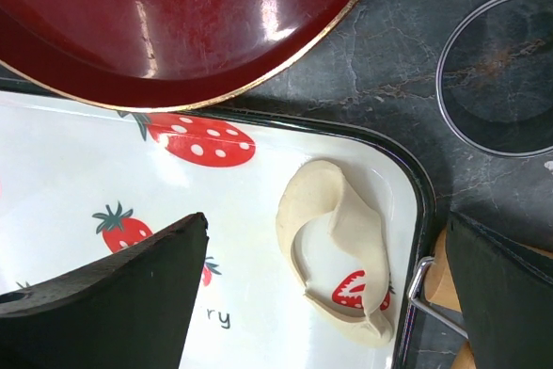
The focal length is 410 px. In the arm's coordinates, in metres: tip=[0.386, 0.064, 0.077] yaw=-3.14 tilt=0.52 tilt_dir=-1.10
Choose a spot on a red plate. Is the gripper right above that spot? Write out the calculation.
Red plate: pixel (141, 27)
Where the gripper would land: (357, 161)
Offset right in the picture ≈ -0.116 m
Offset up in the picture ≈ 0.060 m
Picture right, in the arm's axes = (cos(yaw), sin(yaw)) = (cos(-3.14), sin(-3.14)) = (-1.000, -0.002)
Picture up, in the arm's axes = (-sin(yaw), cos(yaw)) = (0.002, -1.000)
Move = offset right × picture right + offset up × picture up = -0.116 × (-1.000, -0.002) + 0.060 × (0.002, -1.000) = (0.116, -0.060) m
Goal = tip + move = (0.386, 0.064) + (0.116, -0.060) = (0.502, 0.004) m
Distance to move = √(0.116² + (-0.060)²) = 0.131 m
Lined up (within 0.02 m)? 0.131 ≥ 0.02, so no
